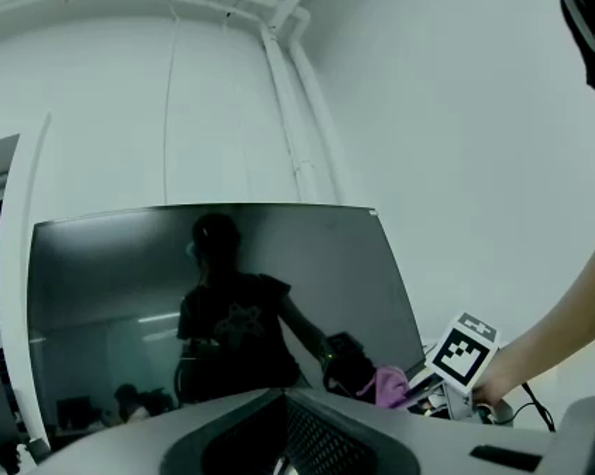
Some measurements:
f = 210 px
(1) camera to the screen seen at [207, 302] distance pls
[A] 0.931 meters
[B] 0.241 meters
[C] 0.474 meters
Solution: B
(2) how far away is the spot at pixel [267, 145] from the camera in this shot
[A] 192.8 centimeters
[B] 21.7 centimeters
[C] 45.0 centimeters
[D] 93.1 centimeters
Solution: D
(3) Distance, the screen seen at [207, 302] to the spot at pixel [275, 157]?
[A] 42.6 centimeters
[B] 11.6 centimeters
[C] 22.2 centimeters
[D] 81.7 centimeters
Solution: D
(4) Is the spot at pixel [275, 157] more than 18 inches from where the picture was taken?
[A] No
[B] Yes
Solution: B
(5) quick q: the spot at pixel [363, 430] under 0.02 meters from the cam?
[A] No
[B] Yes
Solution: A
